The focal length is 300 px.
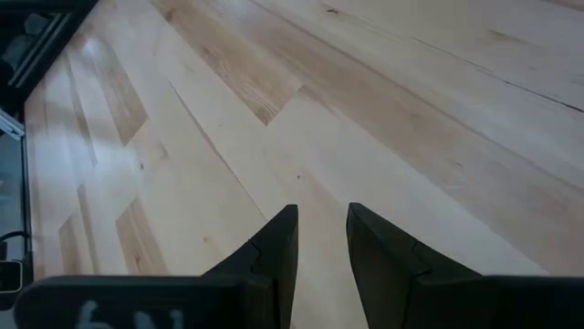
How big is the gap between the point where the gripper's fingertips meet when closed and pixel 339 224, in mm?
67

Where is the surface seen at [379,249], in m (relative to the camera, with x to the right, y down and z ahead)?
(0.021, 0.021, 0.074)

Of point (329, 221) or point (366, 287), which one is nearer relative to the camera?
point (366, 287)

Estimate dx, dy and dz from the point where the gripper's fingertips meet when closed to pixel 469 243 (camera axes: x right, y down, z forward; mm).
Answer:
(70, 17, 28)

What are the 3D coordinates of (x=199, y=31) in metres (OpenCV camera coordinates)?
(-0.108, -0.150, 0.330)

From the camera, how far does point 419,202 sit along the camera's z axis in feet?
0.507

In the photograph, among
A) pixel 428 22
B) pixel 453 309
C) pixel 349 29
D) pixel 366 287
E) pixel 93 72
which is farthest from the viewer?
pixel 93 72

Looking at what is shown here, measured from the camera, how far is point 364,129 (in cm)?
18.5

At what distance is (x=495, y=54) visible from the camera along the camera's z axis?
0.159 meters

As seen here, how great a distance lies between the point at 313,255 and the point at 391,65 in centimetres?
12.9

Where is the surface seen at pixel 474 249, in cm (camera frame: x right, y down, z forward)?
(8.2, 3.8, 13.6)

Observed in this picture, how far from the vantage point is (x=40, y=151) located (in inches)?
17.99

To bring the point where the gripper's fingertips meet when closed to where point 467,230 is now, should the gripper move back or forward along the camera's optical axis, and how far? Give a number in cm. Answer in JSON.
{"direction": "forward", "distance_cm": 3.0}

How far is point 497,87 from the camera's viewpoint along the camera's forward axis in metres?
0.153

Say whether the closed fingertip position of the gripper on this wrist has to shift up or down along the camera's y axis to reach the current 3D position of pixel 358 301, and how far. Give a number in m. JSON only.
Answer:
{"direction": "down", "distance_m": 0.051}

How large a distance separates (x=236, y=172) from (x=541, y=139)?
0.185m

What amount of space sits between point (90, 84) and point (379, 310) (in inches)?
20.48

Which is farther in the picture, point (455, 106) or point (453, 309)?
point (455, 106)

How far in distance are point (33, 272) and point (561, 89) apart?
0.505m

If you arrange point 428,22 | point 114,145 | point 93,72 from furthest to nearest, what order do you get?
1. point 93,72
2. point 114,145
3. point 428,22

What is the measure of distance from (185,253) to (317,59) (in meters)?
0.179

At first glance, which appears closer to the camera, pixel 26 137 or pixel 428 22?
pixel 428 22

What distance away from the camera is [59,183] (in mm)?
386

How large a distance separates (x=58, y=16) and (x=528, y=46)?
741 millimetres

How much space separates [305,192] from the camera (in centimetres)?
19.2

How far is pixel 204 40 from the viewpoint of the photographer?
0.316 m

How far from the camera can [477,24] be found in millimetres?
170
